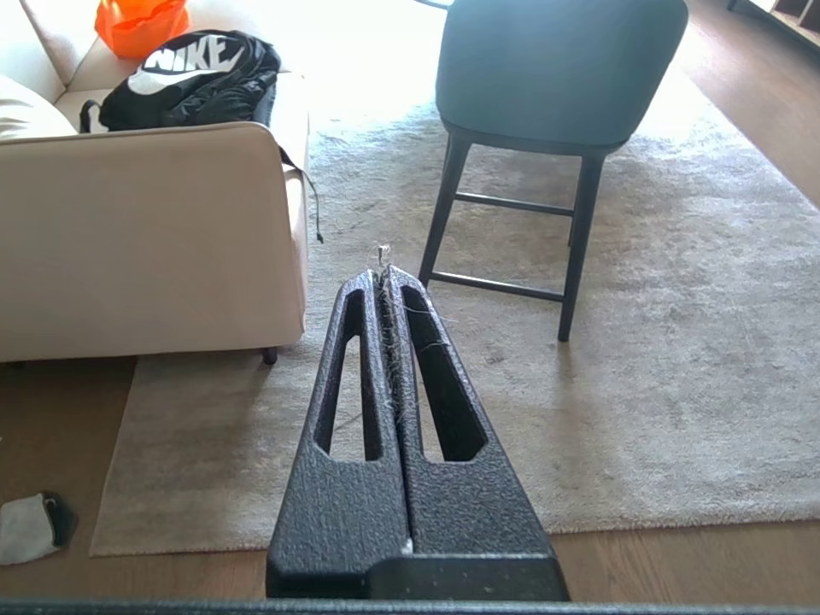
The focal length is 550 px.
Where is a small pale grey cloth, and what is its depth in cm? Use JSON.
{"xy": [22, 530], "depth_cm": 108.4}
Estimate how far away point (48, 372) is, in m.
1.381
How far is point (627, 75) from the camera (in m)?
0.889
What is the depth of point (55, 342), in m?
1.179
